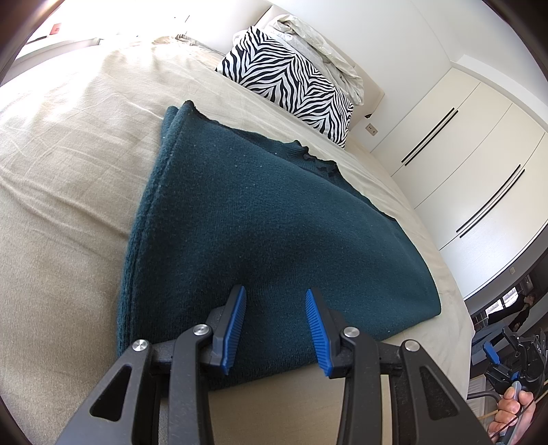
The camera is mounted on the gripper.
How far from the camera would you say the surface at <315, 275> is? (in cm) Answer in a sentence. The surface at <315, 275> is at a depth of 16.1 centimetres.
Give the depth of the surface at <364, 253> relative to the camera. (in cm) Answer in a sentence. The depth of the surface at <364, 253> is 22.2 centimetres.
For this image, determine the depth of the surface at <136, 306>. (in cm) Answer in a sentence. The camera sees the surface at <136, 306> at a depth of 7.3 centimetres.
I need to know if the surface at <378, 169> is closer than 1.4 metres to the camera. yes
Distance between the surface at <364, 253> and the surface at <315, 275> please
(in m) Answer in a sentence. The distance from the surface at <364, 253> to the surface at <315, 275> is 0.092 metres.
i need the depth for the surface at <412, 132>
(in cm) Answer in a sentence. Seen from the camera, the surface at <412, 132> lies at a depth of 177.5 centimetres.
